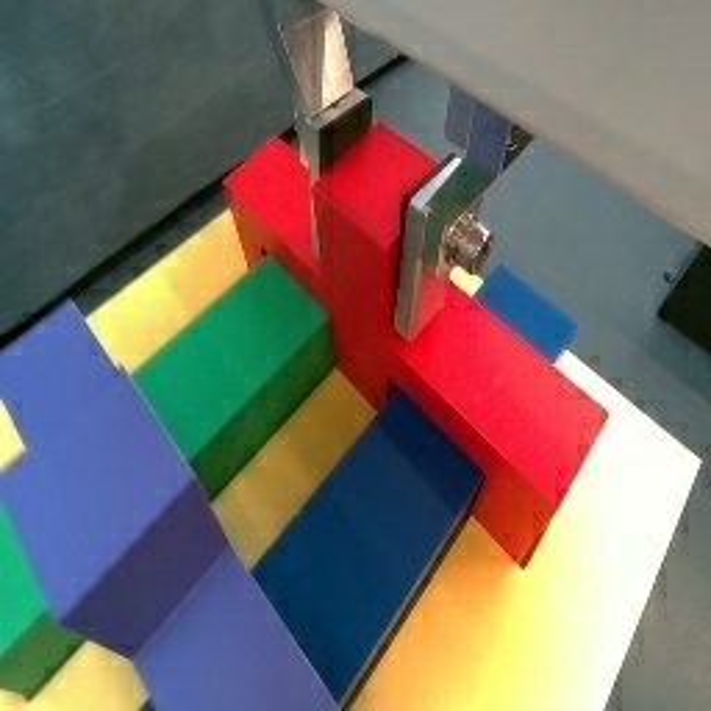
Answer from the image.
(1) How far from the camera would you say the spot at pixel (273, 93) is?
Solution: Along the camera's viewing axis, the spot at pixel (273, 93) is 34.7 centimetres out.
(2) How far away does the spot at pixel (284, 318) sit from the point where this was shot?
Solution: In camera coordinates, the spot at pixel (284, 318) has a depth of 16.9 centimetres.
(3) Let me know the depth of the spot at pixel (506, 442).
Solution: The distance between the lens and the spot at pixel (506, 442) is 12.7 centimetres.
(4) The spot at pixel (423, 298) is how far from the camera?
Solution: The distance between the camera and the spot at pixel (423, 298) comes out to 12.8 centimetres.
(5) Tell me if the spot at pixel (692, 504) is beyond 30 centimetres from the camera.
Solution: no
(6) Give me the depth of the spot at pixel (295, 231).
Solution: From the viewpoint of this photo, the spot at pixel (295, 231) is 16.7 centimetres away.
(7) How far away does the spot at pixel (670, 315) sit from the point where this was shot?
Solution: The depth of the spot at pixel (670, 315) is 27.4 centimetres.
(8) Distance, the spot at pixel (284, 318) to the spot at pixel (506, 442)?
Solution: The straight-line distance between the spot at pixel (284, 318) and the spot at pixel (506, 442) is 8.8 centimetres.
